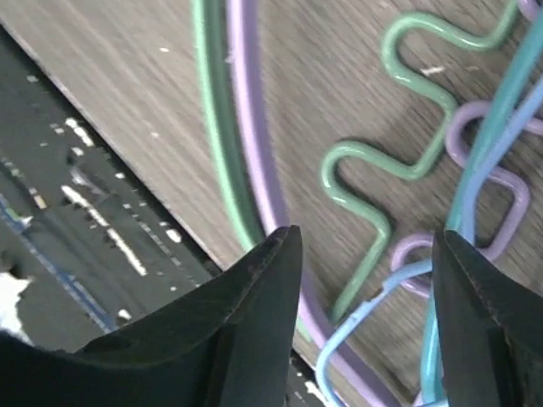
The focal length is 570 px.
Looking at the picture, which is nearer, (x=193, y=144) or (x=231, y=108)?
(x=231, y=108)

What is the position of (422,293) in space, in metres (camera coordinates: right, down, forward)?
(0.051, 0.031, 0.187)

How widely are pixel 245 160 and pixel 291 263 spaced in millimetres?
81

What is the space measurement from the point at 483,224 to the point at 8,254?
8.29 inches

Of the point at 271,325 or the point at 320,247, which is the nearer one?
the point at 271,325

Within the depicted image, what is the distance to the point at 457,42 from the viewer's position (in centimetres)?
16.0

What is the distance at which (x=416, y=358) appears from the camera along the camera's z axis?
0.203 m

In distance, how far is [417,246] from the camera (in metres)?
0.186

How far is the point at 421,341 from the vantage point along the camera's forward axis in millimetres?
200

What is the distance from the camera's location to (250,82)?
0.561 ft

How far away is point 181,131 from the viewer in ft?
0.718

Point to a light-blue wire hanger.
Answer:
(323,368)

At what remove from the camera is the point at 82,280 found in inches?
10.37

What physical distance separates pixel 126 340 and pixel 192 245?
155 millimetres

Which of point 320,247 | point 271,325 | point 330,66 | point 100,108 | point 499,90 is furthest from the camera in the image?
point 100,108

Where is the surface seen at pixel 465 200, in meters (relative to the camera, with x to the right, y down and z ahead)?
(0.057, -0.001, 0.158)

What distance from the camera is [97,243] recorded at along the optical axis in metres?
0.254

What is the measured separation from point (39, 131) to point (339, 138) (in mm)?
130
